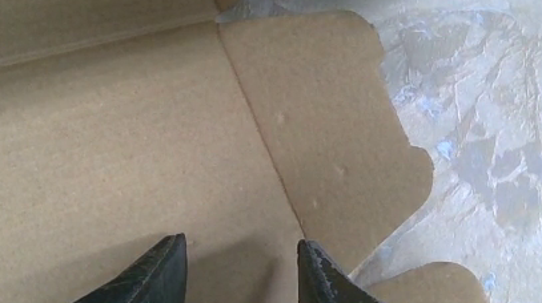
(1) Relative to my gripper, is the box @ x=61, y=113 on the left or the right?
Solution: Left
(2) Would the hand remain short of the box @ x=61, y=113 following a 15 mm forward move along its axis? Reply YES or NO.
Solution: YES
